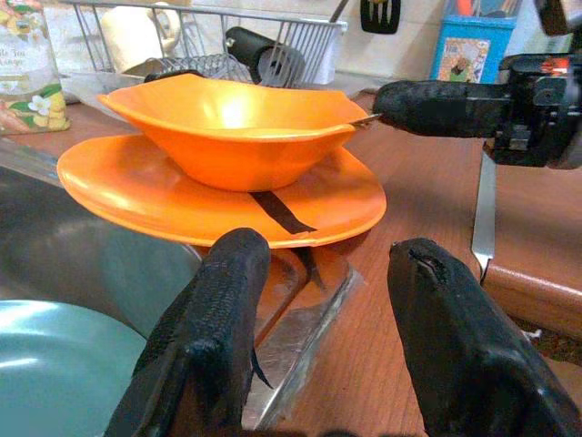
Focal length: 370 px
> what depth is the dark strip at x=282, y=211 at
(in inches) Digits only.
9.7
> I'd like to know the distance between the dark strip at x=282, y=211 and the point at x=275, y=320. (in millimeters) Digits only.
91
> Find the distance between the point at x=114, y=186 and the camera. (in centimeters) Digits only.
23.5
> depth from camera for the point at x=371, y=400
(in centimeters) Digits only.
14.8
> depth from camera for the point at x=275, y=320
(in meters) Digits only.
0.171
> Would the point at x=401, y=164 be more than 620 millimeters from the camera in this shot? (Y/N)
N
